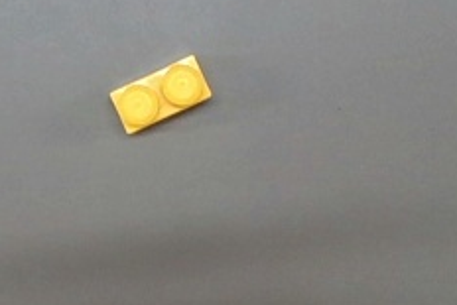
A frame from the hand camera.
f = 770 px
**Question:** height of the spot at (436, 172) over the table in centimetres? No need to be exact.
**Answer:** 0 cm

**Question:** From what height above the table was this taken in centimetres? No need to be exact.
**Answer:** 55 cm

